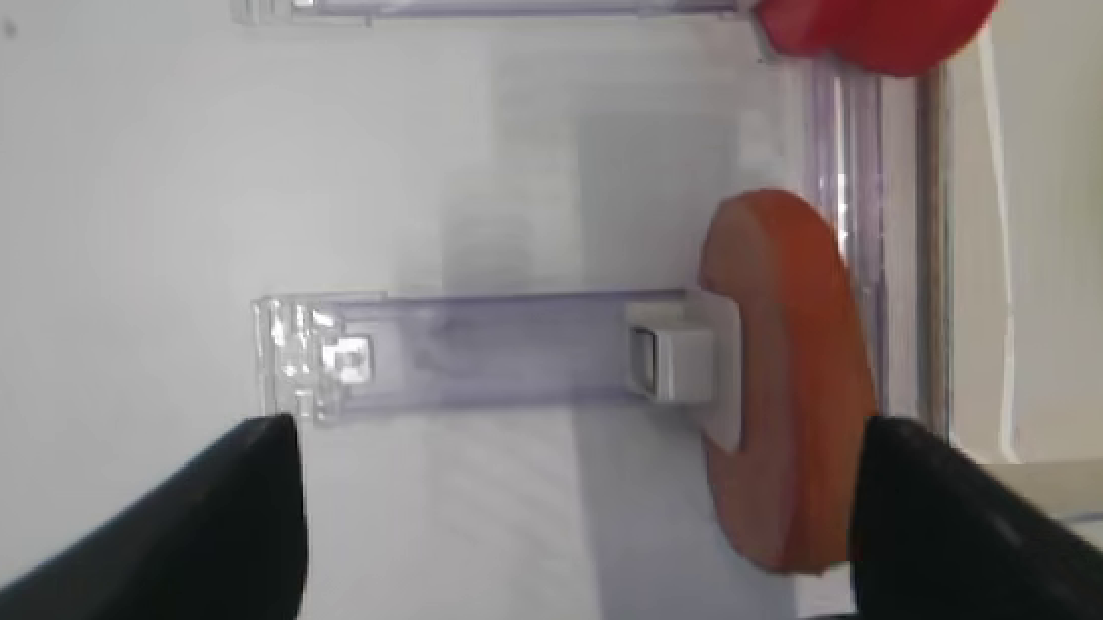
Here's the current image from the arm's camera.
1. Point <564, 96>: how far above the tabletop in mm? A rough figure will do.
0
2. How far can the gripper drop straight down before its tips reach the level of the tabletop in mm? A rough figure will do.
177
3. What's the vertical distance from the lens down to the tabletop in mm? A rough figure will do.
295
